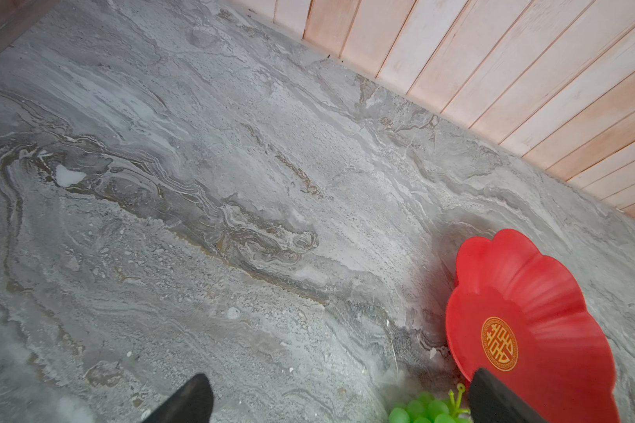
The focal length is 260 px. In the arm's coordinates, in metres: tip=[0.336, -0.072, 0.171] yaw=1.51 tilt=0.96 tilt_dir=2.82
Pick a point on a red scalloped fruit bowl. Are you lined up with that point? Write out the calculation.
Red scalloped fruit bowl: at (523, 330)
Spot straight below the gripper: (272, 378)
Gap right in the image ≈ 0.327 m
Gap up in the image ≈ 0.051 m
Image right, in the arm's axes = (cos(yaw), sin(yaw)) = (cos(1.51), sin(1.51)) = (0.061, 0.998)
Image up, in the arm's axes = (-sin(yaw), cos(yaw)) = (-0.998, 0.061)
Move = gap right × image right + gap up × image up = 0.327 × (0.061, 0.998) + 0.051 × (-0.998, 0.061) = (-0.031, 0.329) m
New position = tip + move = (0.336, -0.072) + (-0.031, 0.329) = (0.305, 0.257) m
Distance to move = √((-0.031)² + 0.329²) = 0.330 m
Lined up (within 0.02 m)? 0.330 ≥ 0.02, so no
